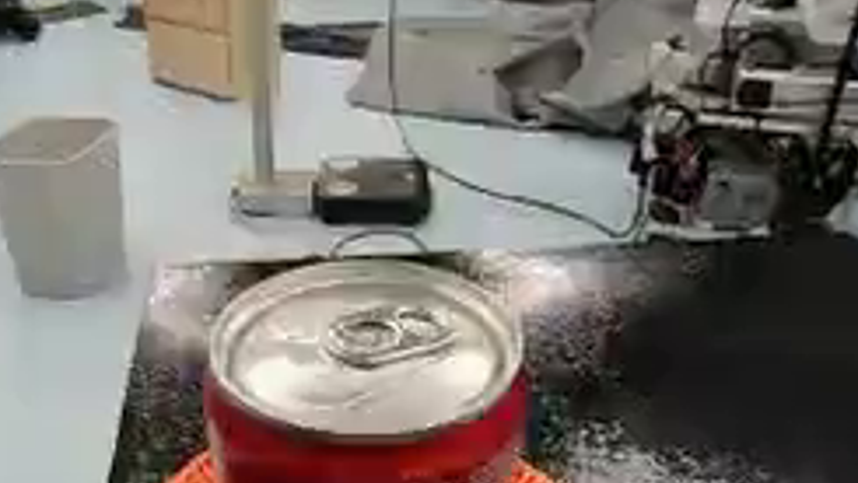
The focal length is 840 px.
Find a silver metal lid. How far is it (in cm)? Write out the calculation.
Pixel: (323, 316)
Edge pixels: (211, 350), (520, 350)
Apparent size = 520 - 211 = 309 px
True size ≈ 5.5 cm
Distance from the camera = focal length · true size / apparent size = 840 · 5.5 / 309 = 15.0 cm
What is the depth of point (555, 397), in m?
0.41
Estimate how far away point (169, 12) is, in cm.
345.4
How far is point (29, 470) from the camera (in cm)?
154.1
